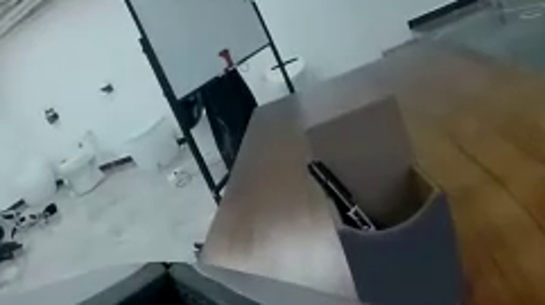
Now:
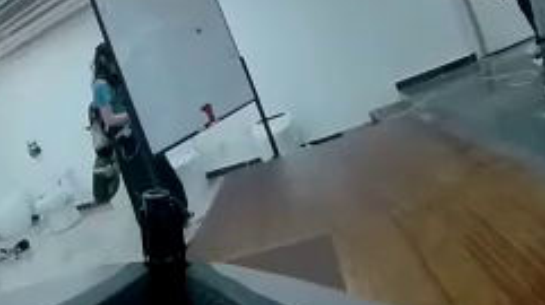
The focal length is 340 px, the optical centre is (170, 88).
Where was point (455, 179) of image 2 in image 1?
[483, 85]
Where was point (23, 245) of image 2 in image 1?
[51, 209]
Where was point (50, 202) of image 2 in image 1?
[73, 165]
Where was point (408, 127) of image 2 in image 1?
[424, 60]
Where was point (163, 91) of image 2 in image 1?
[181, 40]
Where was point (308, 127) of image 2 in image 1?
[323, 69]
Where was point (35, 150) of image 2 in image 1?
[52, 116]
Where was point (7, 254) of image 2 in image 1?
[37, 219]
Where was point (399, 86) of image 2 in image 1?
[411, 24]
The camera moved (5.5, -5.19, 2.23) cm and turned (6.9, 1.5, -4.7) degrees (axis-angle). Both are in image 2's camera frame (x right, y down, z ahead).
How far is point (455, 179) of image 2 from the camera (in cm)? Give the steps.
Match in image 1: (483, 85)
Lens distortion: too large to triangulate
Estimated depth ≈ 44.2 cm
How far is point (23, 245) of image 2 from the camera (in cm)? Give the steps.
Match in image 1: (51, 209)
Lens distortion: too large to triangulate
Estimated depth ≈ 351.2 cm
